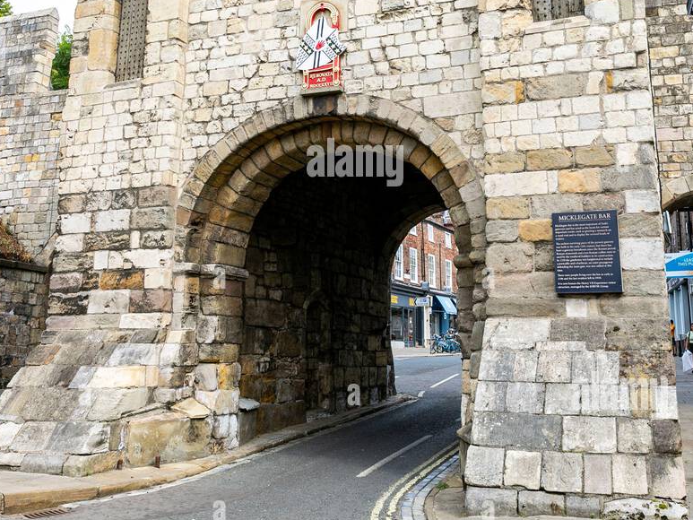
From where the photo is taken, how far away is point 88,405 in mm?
7913

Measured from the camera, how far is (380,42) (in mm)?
8455

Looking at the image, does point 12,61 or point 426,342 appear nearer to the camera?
point 12,61

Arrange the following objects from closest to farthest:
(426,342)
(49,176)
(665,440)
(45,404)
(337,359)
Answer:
(665,440)
(45,404)
(337,359)
(49,176)
(426,342)

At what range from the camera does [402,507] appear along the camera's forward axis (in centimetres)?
660

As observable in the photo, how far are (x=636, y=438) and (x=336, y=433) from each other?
17.9 ft

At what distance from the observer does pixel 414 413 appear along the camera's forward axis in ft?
43.7

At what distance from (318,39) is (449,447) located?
5.69 metres

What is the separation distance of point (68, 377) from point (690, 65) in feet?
38.0

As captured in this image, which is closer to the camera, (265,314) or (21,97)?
(265,314)

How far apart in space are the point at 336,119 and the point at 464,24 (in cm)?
191

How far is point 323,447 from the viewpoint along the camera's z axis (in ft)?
31.5

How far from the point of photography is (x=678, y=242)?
30956 mm

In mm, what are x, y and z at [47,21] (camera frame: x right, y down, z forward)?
(-7524, -5999, 17612)

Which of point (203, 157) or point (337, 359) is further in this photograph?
point (337, 359)

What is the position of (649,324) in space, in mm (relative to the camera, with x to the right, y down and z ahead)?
(2783, 582, 6568)

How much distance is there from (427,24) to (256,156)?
275 cm

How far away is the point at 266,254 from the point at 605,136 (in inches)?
216

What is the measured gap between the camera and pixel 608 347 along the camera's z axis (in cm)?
661

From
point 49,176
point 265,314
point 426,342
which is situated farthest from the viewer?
point 426,342

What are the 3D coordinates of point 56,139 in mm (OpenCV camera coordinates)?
(-7083, -2950, 17267)

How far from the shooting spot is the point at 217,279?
9295mm

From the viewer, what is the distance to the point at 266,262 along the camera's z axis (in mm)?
10832
